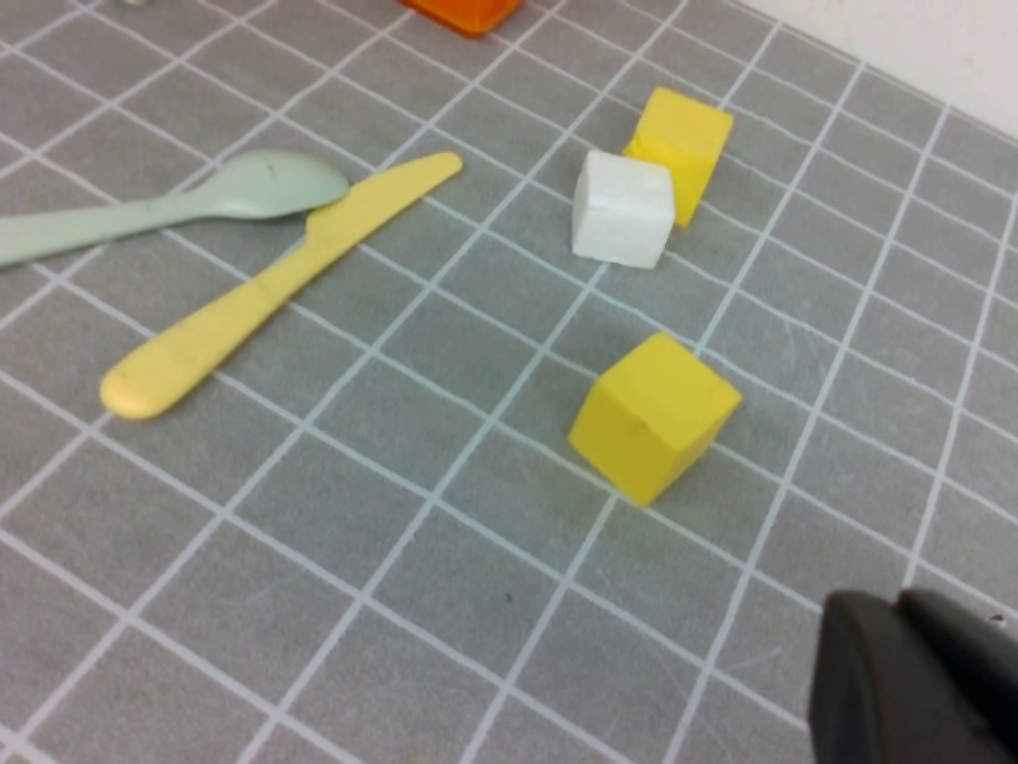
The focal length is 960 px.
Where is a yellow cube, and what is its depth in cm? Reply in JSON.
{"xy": [659, 406], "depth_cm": 30.0}
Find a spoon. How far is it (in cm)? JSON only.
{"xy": [260, 183], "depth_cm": 35.6}
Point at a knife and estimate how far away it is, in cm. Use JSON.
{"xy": [170, 365], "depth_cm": 30.2}
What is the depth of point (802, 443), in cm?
35.2
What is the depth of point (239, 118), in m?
0.388
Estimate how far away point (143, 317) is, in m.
0.322
